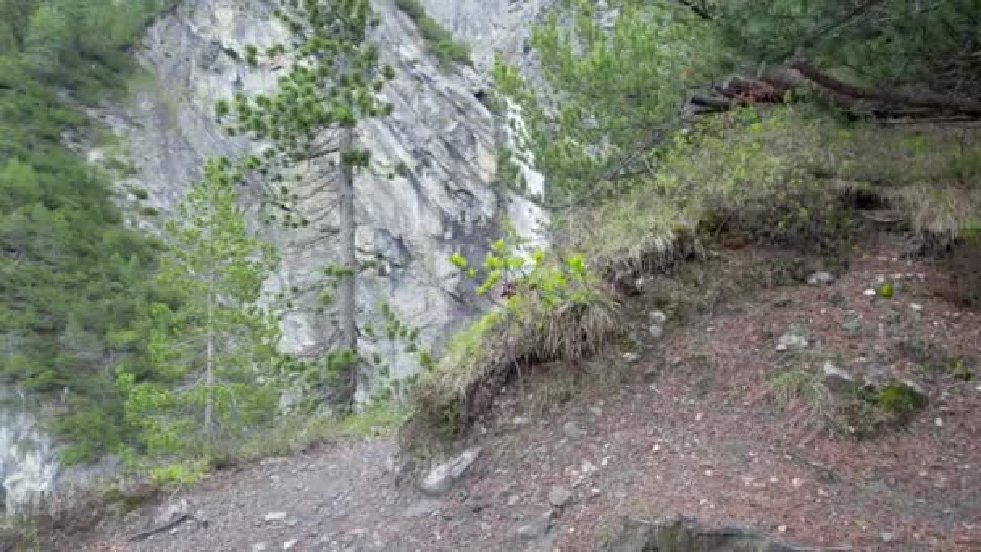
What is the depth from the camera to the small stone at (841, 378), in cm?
404.7
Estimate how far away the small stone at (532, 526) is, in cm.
400.4
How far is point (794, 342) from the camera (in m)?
4.430
